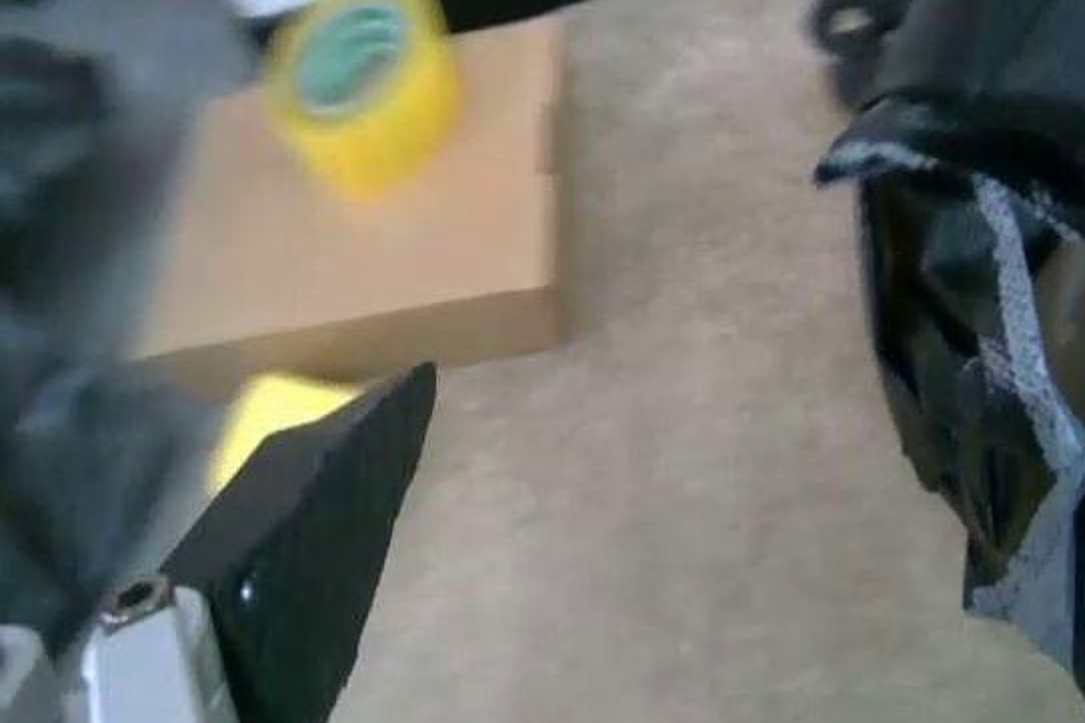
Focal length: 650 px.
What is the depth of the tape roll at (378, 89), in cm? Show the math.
Actual span ≈ 12.7 cm
Opposite edges: (311, 8), (430, 151)
Apparent span = √((430 - 311)² + (151 - 8)²) = 186 px
Distance from the camera = focal length × actual span / apparent span = 650 × 12.7 / 186 = 44.4 cm
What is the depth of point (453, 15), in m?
0.56
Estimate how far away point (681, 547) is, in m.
0.38
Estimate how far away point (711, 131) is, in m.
0.49
